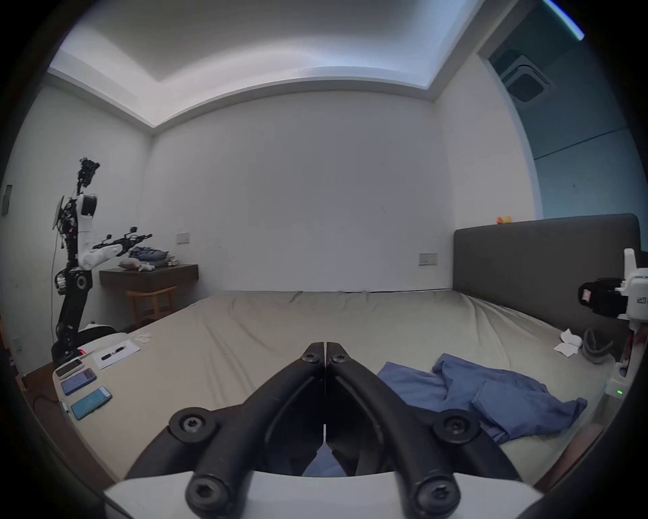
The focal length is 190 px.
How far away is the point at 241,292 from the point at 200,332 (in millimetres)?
773

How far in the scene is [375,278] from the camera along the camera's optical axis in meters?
1.483

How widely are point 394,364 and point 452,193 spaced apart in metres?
1.564

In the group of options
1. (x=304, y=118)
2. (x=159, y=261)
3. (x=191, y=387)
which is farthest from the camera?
(x=304, y=118)

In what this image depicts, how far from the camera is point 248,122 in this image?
1411 mm

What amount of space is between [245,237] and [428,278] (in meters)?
1.558

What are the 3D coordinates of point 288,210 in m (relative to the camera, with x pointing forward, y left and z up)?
(1.461, 0.286, 0.392)

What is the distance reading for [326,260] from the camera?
148.3cm

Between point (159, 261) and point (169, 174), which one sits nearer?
point (159, 261)

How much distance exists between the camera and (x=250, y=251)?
58.83 inches

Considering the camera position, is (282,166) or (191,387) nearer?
(191,387)

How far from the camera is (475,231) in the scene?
1102 millimetres

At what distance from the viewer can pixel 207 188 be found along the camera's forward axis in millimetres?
1463

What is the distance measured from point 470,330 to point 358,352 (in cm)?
52.1

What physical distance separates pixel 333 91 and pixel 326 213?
1.256 metres

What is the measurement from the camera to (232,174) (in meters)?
1.449

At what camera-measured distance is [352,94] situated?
136.4 centimetres

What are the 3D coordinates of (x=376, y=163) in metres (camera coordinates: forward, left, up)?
(1.411, -0.429, 0.796)

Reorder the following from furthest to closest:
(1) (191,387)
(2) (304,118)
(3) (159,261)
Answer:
(2) (304,118) > (3) (159,261) > (1) (191,387)

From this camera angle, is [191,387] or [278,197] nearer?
[191,387]

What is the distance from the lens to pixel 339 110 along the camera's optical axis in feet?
4.536

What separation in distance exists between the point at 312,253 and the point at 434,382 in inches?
47.78

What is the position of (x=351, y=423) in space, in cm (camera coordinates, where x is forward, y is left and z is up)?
(6.6, -1.2, -7.3)
